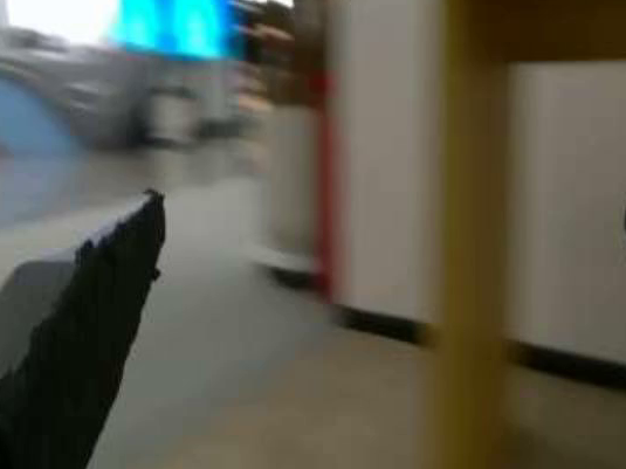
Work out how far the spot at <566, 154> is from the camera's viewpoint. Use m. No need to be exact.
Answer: 1.24 metres.
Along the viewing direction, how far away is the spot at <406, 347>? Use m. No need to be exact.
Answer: 1.53 metres.
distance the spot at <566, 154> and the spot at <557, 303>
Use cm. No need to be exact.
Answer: 26 centimetres.
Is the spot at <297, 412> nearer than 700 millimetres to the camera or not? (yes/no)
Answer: No.
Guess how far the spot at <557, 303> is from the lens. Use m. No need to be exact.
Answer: 1.29 metres.
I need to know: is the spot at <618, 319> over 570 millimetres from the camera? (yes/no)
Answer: Yes.
